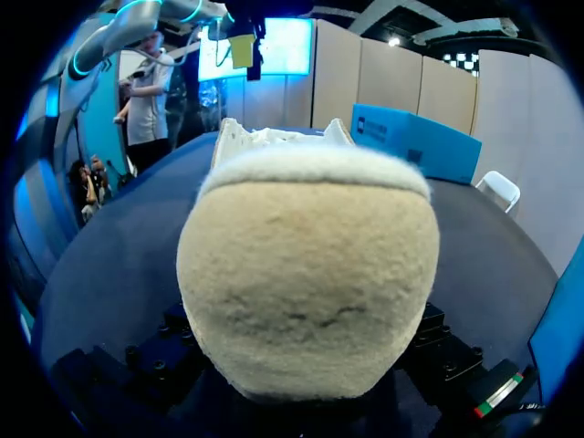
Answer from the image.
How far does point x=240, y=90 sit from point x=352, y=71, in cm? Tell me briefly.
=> The vector from point x=352, y=71 to point x=240, y=90 has a length of 127.0 cm.
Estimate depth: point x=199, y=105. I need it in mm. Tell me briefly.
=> The z-distance from the camera to point x=199, y=105 is 1565 mm.
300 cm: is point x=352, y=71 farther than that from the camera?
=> no
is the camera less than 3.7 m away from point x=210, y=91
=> yes
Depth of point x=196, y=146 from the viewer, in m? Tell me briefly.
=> The range from the camera to point x=196, y=146 is 0.549 m.
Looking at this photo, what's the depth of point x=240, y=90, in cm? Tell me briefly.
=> The range from the camera to point x=240, y=90 is 162.9 cm.
